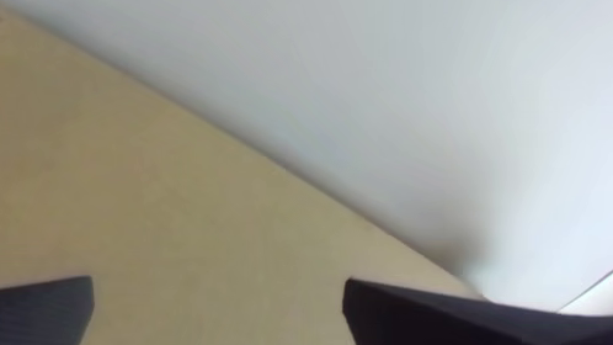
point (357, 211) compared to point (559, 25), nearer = point (559, 25)
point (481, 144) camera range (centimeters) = 70.4
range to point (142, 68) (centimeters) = 58.2
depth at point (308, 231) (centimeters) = 54.2
